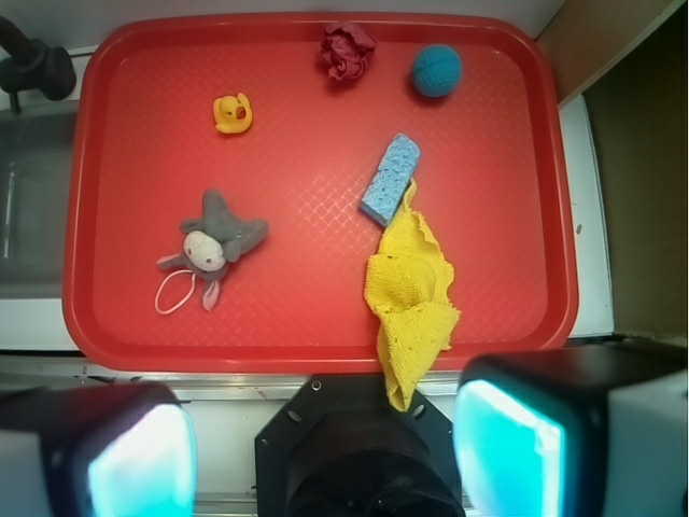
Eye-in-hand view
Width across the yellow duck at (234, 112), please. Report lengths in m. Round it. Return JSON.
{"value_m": 0.03}
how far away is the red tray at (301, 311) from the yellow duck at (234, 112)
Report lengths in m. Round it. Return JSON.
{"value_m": 0.18}
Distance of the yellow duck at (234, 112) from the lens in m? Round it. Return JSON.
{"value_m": 0.30}
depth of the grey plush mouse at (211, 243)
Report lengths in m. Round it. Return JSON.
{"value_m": 0.27}
